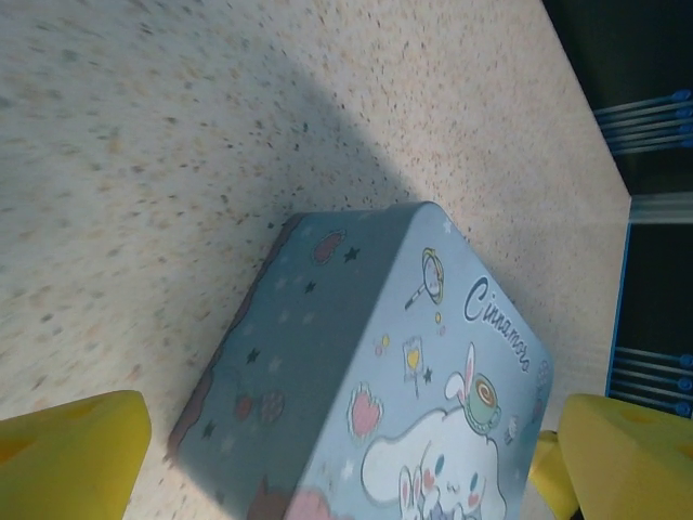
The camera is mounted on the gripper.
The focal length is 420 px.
From where the camera sits, does point <238, 489> lie nearer than point <558, 35>?
Yes.
depth from camera for point <226, 151>
I need it in inches.
7.0 inches.
Which is nearer to us in this shot, point <182, 47> or point <405, 75>?
Point <182, 47>.
What is the distance between point <317, 364> and point <558, 35>, measured point to point (inches)?
19.8 inches.
Find out if point <317, 364> is farther than 12 inches from the camera
No.
Range to point <87, 274> (inches)?
5.6 inches.
